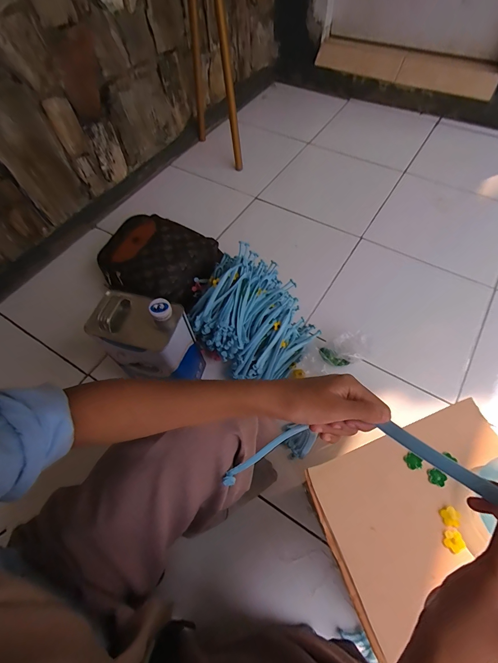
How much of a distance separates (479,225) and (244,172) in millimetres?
790

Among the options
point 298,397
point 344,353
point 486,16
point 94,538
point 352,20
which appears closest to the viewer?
point 298,397

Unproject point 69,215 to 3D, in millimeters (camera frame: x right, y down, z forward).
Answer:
(-534, -343, 956)

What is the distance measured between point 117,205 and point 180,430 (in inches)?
38.87

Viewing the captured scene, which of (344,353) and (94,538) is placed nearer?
(94,538)

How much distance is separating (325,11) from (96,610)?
1.83 metres

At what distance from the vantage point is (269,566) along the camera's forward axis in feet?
1.85

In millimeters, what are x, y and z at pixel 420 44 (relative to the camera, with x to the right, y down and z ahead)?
(639, -1064, 1186)

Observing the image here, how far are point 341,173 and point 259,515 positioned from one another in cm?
108.6

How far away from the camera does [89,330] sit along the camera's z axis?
22.39 inches

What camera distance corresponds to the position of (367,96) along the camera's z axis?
133.1 centimetres

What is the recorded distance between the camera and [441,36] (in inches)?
45.37

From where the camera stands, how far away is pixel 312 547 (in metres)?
0.57

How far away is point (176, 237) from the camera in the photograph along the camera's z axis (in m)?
0.79

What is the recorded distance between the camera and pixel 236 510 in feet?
1.98

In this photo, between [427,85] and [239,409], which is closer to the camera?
[239,409]

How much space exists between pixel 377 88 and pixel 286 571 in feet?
5.45

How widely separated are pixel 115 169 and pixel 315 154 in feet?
2.31

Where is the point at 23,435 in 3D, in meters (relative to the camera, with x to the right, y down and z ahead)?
(-0.178, 0.083, 0.249)

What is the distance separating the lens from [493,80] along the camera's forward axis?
1119 mm

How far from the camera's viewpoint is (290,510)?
604 millimetres

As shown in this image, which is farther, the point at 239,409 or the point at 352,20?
the point at 352,20

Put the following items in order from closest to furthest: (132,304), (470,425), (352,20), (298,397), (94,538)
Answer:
(298,397)
(94,538)
(470,425)
(132,304)
(352,20)
